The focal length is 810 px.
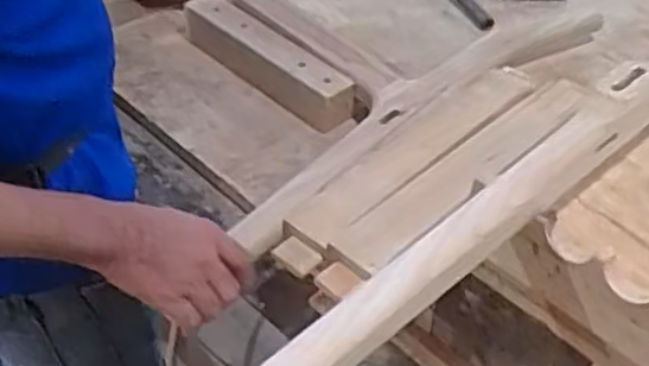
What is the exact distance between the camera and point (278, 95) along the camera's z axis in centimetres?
98.9

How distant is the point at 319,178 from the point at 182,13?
0.35 m

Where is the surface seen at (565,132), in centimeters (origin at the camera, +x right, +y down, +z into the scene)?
(19.2, -4.0, 64.3)

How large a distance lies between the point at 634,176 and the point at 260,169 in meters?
0.41

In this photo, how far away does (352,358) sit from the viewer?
496 mm

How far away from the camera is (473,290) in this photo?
69.2 cm

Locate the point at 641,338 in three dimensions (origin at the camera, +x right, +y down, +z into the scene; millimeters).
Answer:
(227, 111, 582)

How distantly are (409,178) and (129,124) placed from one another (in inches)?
15.06

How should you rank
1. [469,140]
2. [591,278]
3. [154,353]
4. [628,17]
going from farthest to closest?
1. [628,17]
2. [154,353]
3. [469,140]
4. [591,278]

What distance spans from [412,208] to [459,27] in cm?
48.6

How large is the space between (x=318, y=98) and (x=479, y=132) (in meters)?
0.23

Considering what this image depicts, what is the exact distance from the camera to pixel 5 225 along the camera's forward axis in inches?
24.25

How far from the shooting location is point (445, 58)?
1.06m

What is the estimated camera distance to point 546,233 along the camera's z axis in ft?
1.99

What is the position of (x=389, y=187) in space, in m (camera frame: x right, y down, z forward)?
(0.062, 0.004, 0.772)

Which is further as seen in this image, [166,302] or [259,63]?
[259,63]

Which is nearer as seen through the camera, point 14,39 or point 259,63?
point 14,39

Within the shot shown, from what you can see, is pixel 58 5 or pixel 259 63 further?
pixel 259 63

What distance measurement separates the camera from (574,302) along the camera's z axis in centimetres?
61.5

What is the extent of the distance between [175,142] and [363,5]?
391mm

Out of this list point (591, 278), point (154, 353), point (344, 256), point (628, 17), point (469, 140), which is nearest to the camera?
point (591, 278)

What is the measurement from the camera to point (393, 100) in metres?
0.95

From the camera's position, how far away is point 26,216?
0.62 meters
